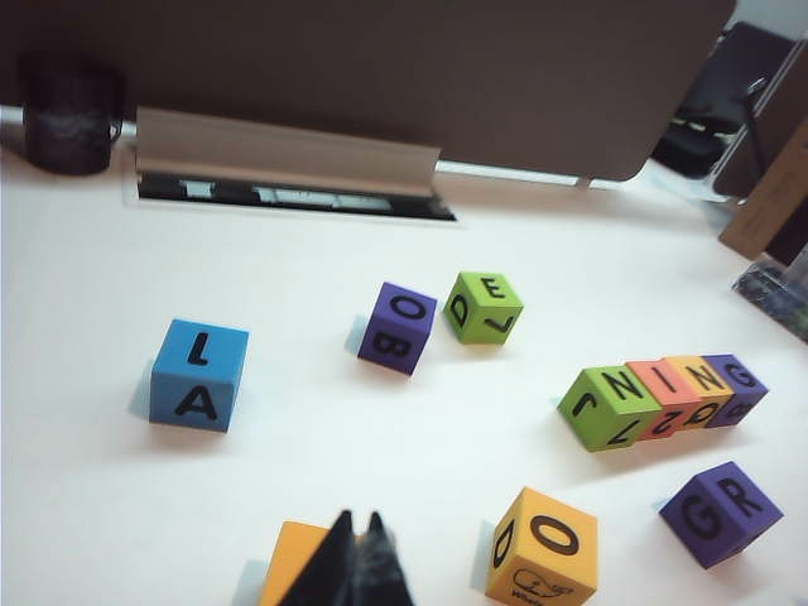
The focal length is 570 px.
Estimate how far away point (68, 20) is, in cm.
55.5
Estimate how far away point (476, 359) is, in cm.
53.8
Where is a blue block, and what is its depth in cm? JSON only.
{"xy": [200, 359], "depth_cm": 37.2}
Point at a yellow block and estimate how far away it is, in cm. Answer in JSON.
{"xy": [543, 564], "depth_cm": 32.9}
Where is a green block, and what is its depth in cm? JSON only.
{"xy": [484, 308], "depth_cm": 52.5}
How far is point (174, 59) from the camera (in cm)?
61.3
